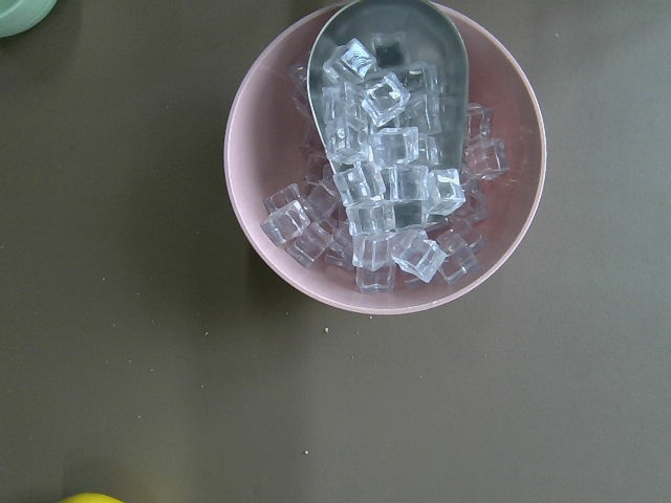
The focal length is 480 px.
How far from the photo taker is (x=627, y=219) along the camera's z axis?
387mm

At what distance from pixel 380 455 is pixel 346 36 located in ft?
1.02

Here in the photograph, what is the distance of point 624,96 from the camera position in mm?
390

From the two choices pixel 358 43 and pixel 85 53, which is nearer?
pixel 358 43

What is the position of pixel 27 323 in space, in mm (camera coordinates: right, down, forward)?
(-257, 61, 402)

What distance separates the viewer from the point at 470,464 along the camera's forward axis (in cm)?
38.6

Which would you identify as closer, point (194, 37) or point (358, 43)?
point (358, 43)

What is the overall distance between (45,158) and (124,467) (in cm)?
26.5

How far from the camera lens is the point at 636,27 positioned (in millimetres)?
392

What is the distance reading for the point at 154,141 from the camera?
0.40m

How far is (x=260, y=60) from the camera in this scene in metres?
0.30

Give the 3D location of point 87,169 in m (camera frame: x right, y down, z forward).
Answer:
(-0.208, -0.068, 0.404)

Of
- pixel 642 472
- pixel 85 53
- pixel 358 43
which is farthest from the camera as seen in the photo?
pixel 85 53

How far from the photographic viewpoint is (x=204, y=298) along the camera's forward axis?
39.8 centimetres

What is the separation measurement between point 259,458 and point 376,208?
0.753 ft

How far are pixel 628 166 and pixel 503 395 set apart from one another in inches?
8.25

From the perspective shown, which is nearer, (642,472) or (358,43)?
(358,43)

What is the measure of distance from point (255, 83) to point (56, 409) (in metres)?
0.31

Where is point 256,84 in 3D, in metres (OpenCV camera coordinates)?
(-0.052, -0.107, 0.313)

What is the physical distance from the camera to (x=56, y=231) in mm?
404

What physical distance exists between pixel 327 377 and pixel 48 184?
282 millimetres

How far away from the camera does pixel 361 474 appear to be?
0.39 m

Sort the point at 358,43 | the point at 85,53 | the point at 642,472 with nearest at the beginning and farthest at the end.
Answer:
the point at 358,43 → the point at 642,472 → the point at 85,53
